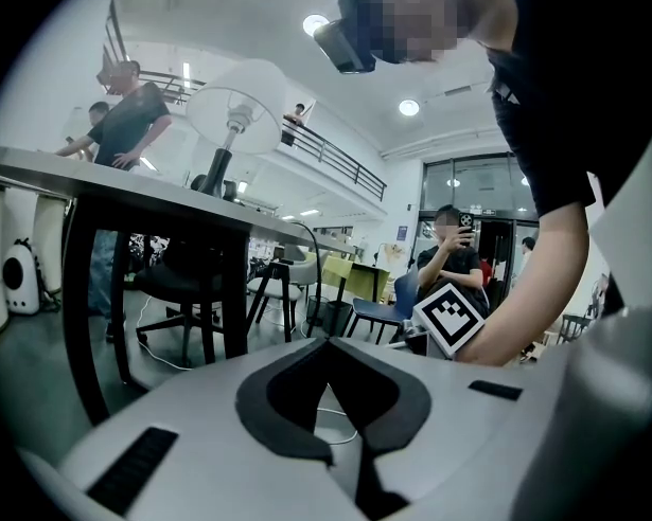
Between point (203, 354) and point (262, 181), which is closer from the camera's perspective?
point (203, 354)

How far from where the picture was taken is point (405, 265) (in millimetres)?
3907

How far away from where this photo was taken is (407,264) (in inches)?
152.56

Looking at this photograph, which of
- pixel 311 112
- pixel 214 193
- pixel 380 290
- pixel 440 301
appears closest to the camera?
pixel 440 301

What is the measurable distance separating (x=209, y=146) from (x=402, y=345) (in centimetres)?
389.8

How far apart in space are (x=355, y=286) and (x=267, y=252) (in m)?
2.185

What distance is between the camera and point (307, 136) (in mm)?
3269

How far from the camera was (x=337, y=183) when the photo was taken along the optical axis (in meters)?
3.737

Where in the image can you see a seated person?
(453,256)

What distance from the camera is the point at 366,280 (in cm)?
184.0

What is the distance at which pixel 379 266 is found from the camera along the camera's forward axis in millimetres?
4532

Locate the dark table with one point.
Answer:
(144, 185)

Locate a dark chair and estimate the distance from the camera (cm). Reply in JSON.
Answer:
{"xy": [177, 287], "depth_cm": 58.7}

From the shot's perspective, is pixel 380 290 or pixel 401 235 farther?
pixel 401 235

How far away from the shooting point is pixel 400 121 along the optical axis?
367.5 centimetres

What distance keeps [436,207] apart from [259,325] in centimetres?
503.1

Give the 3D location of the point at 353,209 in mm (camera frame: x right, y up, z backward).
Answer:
(844, 1581, -4764)

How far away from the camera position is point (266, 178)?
145.05 inches

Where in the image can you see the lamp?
(234, 104)

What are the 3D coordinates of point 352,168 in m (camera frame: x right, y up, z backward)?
(0.746, 2.591, -4.149)

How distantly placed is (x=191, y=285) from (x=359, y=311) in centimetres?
97.3
